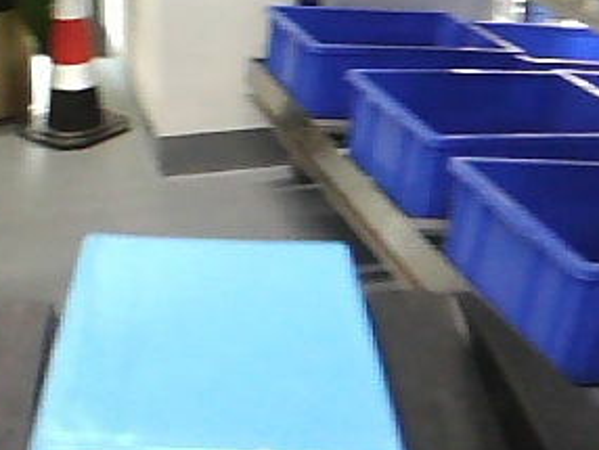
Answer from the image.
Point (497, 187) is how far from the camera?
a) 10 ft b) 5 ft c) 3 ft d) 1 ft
b
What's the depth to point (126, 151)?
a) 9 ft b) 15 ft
a
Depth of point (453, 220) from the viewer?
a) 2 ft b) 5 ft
b
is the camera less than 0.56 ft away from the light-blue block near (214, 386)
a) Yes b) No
a
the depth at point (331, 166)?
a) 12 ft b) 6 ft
b
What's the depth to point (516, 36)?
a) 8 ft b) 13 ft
a
